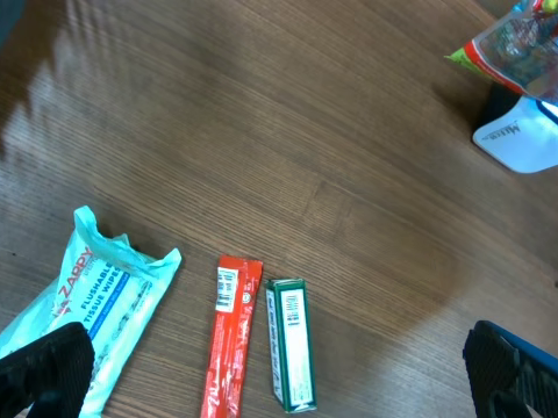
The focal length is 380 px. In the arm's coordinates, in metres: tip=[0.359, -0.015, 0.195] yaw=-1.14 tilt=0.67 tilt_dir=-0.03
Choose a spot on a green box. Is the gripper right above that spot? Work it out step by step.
Green box: pixel (292, 354)
Spot straight below the gripper: (189, 286)
Offset right in the picture ≈ 0.071 m
Offset up in the picture ≈ -0.047 m
Picture right, in the arm's axes = (cos(yaw), sin(yaw)) = (cos(-1.14), sin(-1.14)) = (0.418, -0.909)
Picture up, in the arm's axes = (-sin(yaw), cos(yaw)) = (0.909, 0.418)
Move = offset right × picture right + offset up × picture up = 0.071 × (0.418, -0.909) + (-0.047) × (0.909, 0.418) = (-0.013, -0.084) m
Goal = tip + move = (0.359, -0.015) + (-0.013, -0.084) = (0.346, -0.099) m
Distance to move = √((-0.013)² + (-0.084)²) = 0.085 m
Lined up (within 0.02 m)? 0.085 ≥ 0.02, so no
